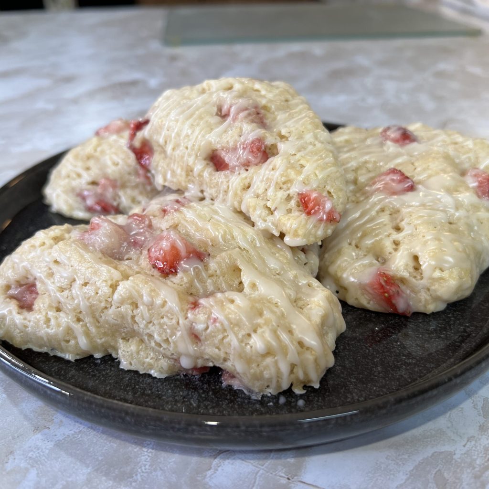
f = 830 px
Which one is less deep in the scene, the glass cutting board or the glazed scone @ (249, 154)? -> glazed scone
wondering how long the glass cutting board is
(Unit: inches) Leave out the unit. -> 12.7
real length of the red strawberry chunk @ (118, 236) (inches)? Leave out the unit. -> 1.2
